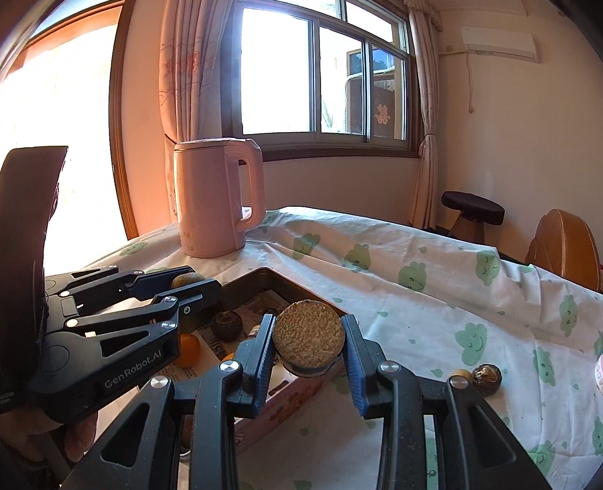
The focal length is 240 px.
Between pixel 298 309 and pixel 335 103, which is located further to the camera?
pixel 335 103

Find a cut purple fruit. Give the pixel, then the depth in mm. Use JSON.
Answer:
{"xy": [309, 336], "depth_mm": 100}

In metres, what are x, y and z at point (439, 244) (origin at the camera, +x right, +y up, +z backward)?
(0.214, 0.004, -0.324)

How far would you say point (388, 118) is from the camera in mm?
1794

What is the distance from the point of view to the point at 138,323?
95 mm

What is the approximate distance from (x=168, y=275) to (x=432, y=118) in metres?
2.363

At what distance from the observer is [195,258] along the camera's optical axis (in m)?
0.418

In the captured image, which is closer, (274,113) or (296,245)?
(296,245)

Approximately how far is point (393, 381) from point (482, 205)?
204.3 cm

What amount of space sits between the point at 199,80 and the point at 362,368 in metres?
1.103

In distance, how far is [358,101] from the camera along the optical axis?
5.073 ft

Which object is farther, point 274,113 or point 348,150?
point 348,150

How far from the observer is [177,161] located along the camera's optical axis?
1.193 ft

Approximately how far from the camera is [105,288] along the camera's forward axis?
0.121 metres

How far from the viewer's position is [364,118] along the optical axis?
1608 mm

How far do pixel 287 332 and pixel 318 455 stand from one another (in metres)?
0.124

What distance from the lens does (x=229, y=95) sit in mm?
958

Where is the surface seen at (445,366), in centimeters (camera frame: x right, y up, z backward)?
(15.3, -12.6, -19.2)
